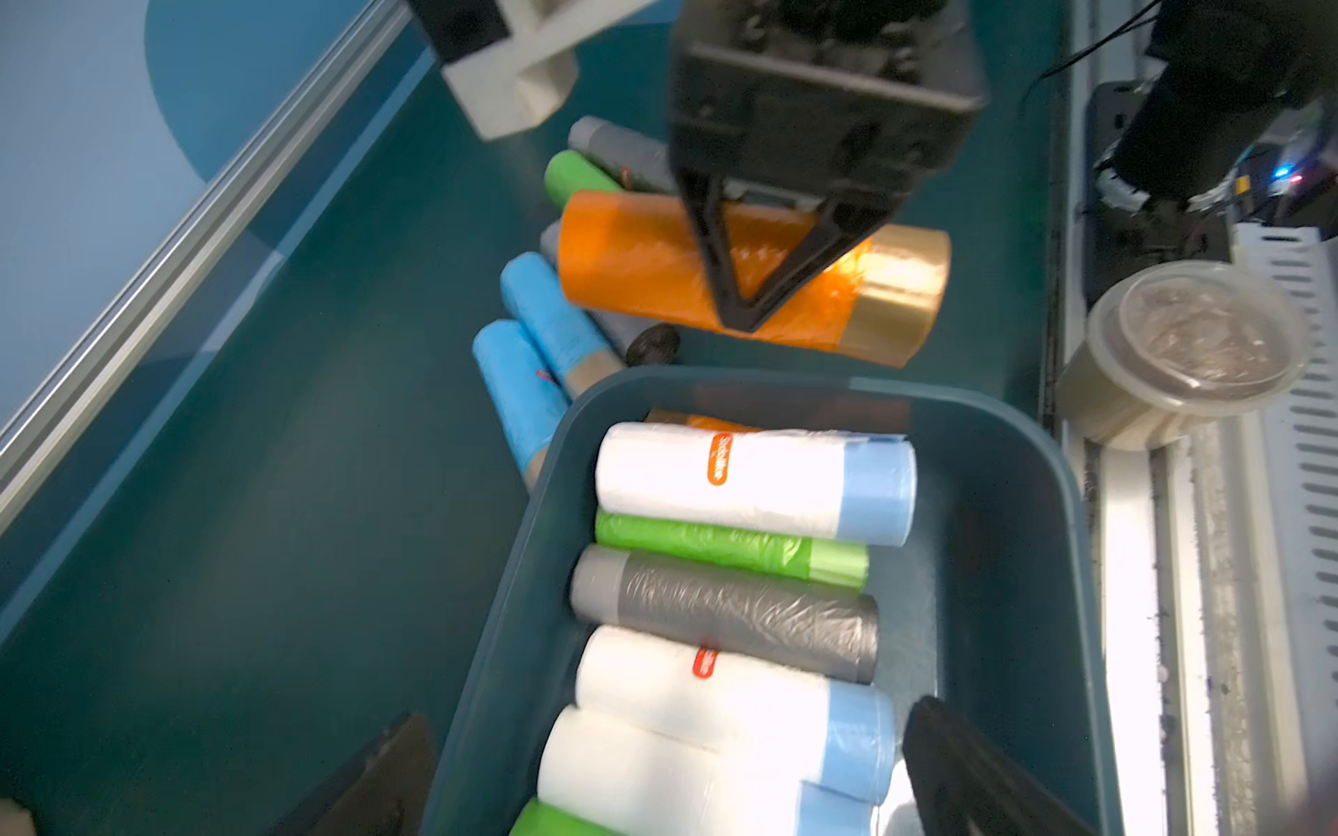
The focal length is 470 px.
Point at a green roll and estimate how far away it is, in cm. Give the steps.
Pixel: (805, 559)
Edges: (596, 529), (867, 568)
Apparent size = sqrt((867 - 596)**2 + (568 - 529)**2) = 274 px
Real size ~ 14.5 cm
Depth = focal length * real size / apparent size = 470 * 14.5 / 274 = 24.9 cm
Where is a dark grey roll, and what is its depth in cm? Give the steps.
Pixel: (791, 622)
Edges: (573, 576), (878, 642)
Apparent size = sqrt((878 - 573)**2 + (642 - 576)**2) = 312 px
Real size ~ 15.4 cm
Depth = focal length * real size / apparent size = 470 * 15.4 / 312 = 23.2 cm
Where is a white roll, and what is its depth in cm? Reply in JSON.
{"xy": [629, 779], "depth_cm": 21.1}
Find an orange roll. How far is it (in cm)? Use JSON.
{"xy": [629, 256], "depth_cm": 19.1}
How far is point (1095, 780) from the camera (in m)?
0.16
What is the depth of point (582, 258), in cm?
19.7
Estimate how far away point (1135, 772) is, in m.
0.21
